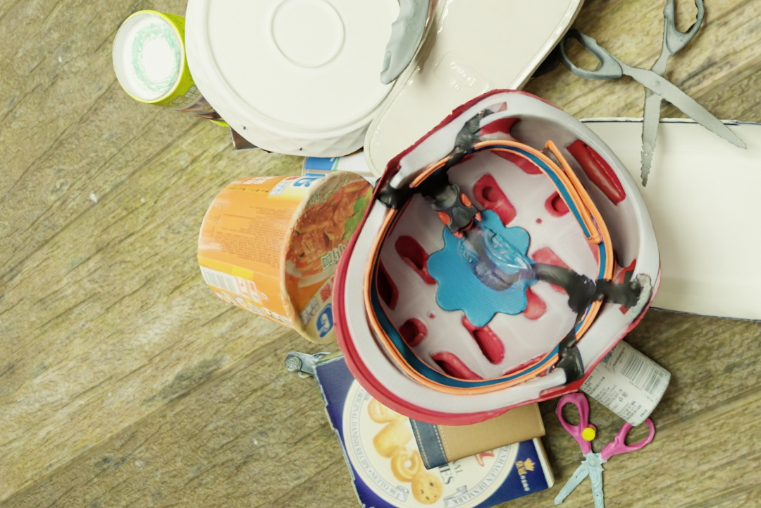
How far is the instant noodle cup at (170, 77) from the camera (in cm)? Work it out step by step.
Edges: (128, 17), (225, 126)
Actual size ≈ 14.2 cm
Apparent size = √((225 − 128)² + (126 − 17)²) = 146 px
Focal length ≈ 650 px
Depth = focal length × actual size / apparent size = 650 × 14.2 / 146 = 63.2 cm
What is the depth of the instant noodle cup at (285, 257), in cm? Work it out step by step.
Edges: (201, 223), (359, 223)
Actual size ≈ 14.2 cm
Apparent size = 359 − 201 = 158 px
Depth = focal length × actual size / apparent size = 650 × 14.2 / 158 = 58.4 cm
